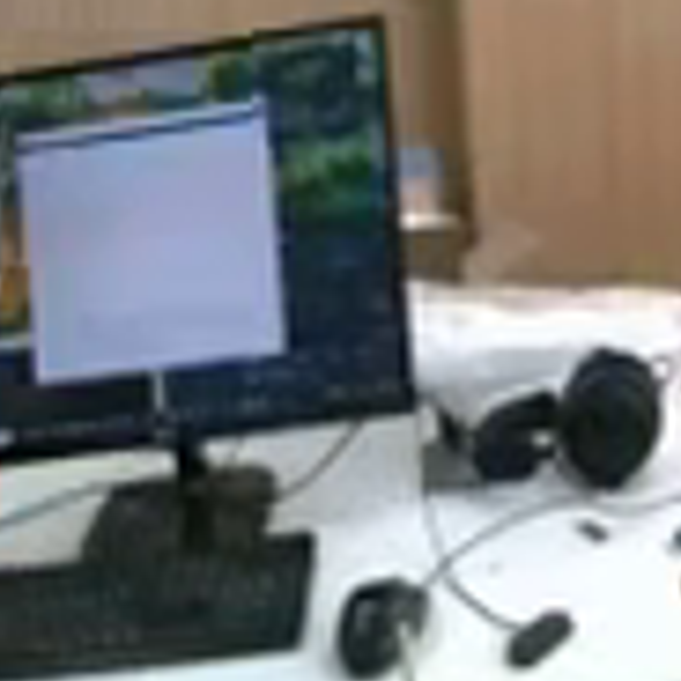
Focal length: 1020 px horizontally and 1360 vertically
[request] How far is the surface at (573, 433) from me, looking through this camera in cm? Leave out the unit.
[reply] 107.9
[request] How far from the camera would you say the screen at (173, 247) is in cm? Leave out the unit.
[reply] 109.9
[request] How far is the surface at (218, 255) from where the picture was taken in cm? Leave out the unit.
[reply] 109.5
